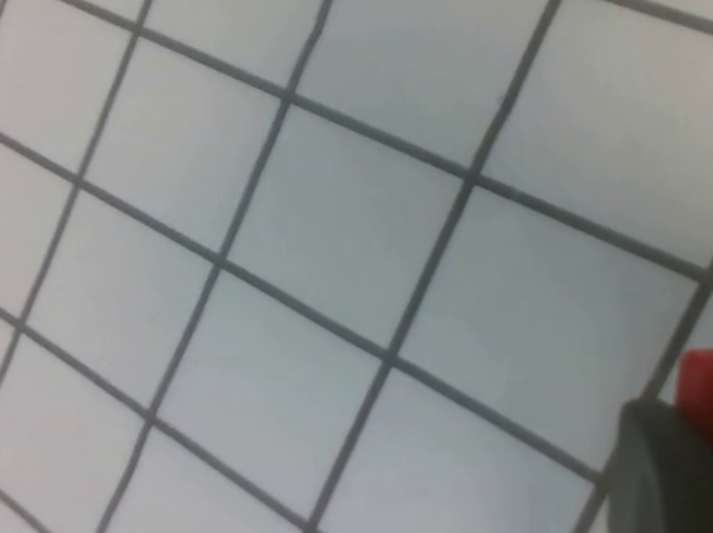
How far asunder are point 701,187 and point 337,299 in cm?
7.8

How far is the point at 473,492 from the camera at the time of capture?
17.7cm

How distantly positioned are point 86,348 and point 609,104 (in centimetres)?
13.9

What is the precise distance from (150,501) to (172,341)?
0.127 feet

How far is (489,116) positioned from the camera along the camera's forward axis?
184 mm

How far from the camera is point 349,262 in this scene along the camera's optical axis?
0.196m

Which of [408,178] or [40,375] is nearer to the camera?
[408,178]

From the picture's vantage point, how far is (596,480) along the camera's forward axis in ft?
0.544

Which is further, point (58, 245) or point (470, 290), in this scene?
point (58, 245)

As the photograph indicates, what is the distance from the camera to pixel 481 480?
17.7 cm

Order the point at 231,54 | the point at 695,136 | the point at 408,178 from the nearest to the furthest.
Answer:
the point at 695,136, the point at 408,178, the point at 231,54

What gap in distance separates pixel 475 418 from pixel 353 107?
7.3 centimetres

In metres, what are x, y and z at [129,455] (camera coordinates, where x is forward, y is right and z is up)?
(0.218, -0.055, -0.046)

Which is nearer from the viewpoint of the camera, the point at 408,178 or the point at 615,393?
the point at 615,393

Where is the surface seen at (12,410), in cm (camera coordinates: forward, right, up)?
(23.7, -9.0, -3.8)

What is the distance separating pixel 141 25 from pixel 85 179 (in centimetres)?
4.2

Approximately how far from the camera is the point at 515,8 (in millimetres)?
182

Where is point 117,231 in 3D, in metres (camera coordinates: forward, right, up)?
(0.228, -0.060, 0.009)

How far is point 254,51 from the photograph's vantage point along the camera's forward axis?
214mm

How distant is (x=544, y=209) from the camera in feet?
0.577

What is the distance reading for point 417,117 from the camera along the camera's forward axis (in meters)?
0.191

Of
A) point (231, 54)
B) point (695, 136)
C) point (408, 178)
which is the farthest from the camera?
point (231, 54)
